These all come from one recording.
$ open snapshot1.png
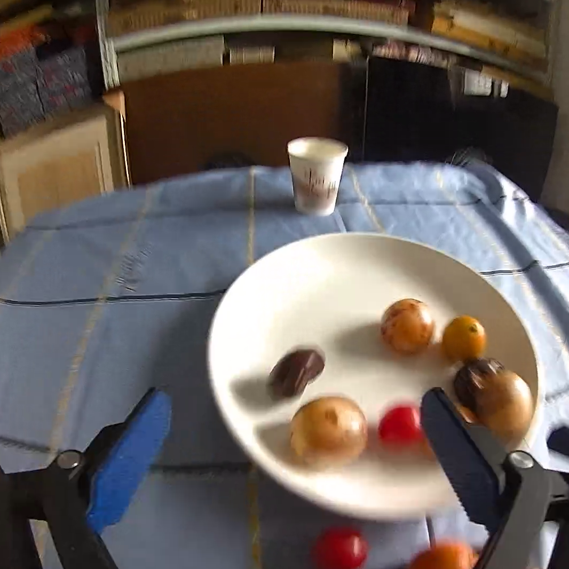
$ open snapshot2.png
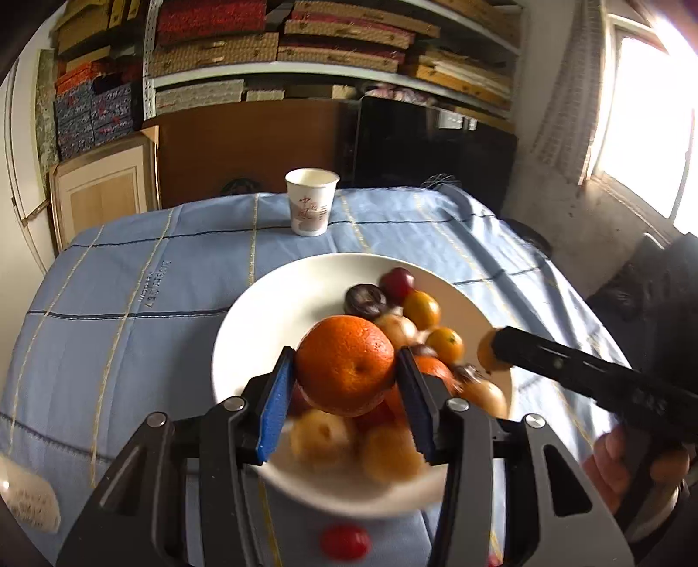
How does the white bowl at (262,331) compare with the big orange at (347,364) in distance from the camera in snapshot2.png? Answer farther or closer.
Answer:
farther
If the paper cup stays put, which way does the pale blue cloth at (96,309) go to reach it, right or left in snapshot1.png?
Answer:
right
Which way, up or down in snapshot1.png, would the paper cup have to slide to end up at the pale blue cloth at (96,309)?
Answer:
down
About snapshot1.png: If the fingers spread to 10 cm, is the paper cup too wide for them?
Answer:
no
